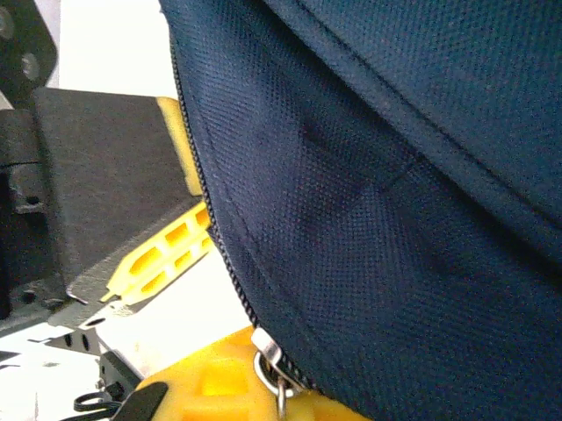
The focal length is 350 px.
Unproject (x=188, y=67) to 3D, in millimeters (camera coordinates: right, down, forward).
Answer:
(-22, -34, 80)

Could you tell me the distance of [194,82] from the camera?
0.08 metres

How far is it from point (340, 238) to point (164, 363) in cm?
28.7

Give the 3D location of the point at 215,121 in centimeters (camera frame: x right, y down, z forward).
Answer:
(-1.4, -2.0, 7.6)

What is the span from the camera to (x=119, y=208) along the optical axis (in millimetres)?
84

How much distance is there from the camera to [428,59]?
0.199 ft

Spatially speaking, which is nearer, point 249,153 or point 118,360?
point 249,153

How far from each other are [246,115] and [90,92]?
0.05m

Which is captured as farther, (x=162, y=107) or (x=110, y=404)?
(x=110, y=404)

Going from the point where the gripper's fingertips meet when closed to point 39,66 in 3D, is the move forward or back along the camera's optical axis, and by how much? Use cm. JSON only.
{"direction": "forward", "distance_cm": 5.2}

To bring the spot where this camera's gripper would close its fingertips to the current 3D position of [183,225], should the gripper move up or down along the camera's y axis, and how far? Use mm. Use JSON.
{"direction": "up", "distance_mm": 32}

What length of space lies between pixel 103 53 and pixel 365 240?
0.36 metres

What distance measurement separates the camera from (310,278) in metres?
0.07

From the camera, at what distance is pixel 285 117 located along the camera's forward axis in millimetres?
75

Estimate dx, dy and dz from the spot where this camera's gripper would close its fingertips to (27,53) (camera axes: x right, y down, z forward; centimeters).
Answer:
(-10.2, -10.0, 4.4)

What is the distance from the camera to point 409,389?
0.06 meters

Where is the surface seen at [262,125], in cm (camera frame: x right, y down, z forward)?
(-0.4, -1.9, 7.5)

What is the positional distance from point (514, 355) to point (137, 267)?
88 mm

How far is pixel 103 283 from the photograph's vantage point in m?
0.09

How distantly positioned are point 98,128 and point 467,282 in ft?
0.31

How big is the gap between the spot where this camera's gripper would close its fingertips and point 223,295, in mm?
158

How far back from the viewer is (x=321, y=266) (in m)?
0.07

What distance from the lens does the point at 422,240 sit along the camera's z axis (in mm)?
69

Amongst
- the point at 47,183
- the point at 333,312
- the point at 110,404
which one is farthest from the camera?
the point at 110,404

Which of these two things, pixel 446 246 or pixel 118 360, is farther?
pixel 118 360

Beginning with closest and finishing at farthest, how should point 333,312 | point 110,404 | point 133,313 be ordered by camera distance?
1. point 333,312
2. point 133,313
3. point 110,404
